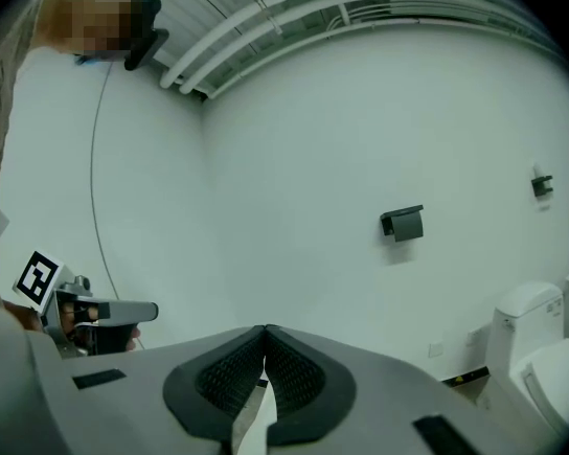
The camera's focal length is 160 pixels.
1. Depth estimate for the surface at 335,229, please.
Approx. 82.0 centimeters
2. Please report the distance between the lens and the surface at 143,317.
Approx. 13.1 centimeters
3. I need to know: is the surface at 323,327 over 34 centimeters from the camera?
Yes
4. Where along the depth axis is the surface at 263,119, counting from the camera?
Approx. 105.8 centimeters
